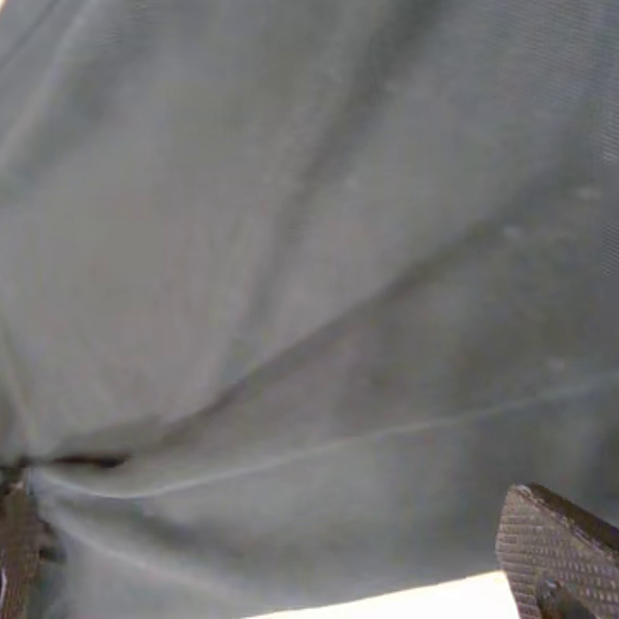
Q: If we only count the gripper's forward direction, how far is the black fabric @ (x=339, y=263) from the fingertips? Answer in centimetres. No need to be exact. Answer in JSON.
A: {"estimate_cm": 10}
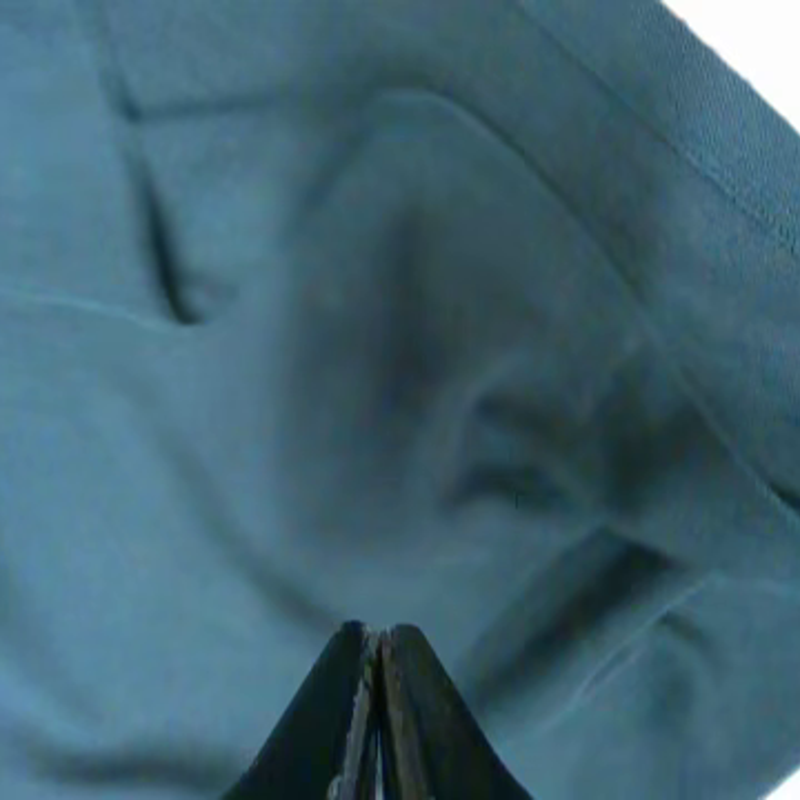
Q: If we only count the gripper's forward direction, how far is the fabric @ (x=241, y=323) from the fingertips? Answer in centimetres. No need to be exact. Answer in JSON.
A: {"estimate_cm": 10}
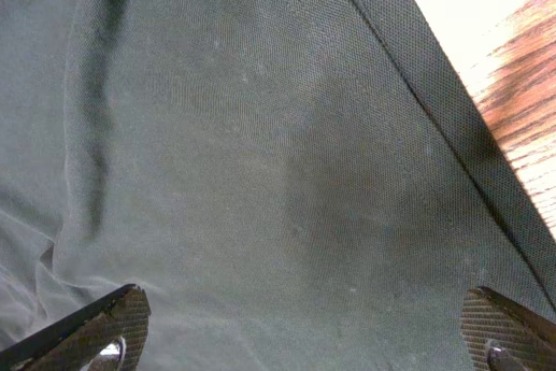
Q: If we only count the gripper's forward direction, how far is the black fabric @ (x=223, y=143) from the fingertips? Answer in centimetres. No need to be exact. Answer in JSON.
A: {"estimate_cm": 9}
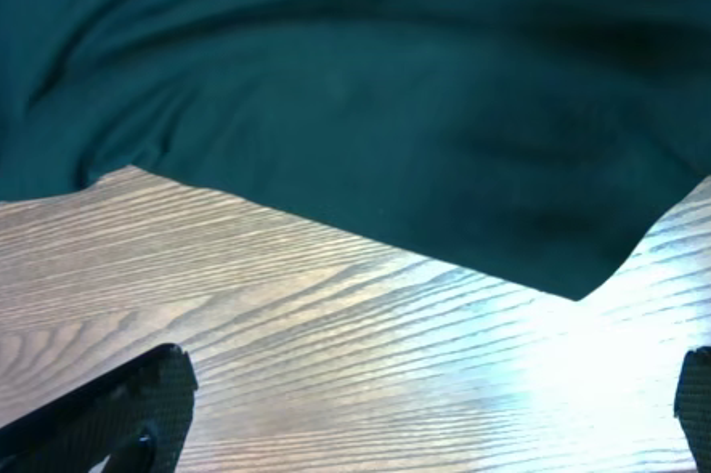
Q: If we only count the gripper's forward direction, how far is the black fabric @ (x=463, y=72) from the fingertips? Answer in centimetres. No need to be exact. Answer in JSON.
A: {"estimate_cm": 18}
